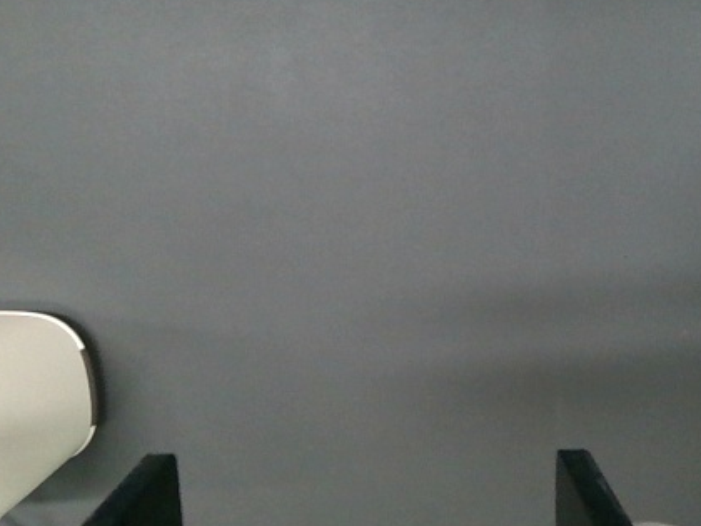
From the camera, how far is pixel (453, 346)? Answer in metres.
0.553 m
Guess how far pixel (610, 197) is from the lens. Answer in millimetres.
514 mm
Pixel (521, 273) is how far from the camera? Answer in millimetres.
535 mm
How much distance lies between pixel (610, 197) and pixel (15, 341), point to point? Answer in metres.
0.489 m
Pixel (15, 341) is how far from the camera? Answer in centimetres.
53.2 cm
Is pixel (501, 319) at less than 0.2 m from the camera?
no
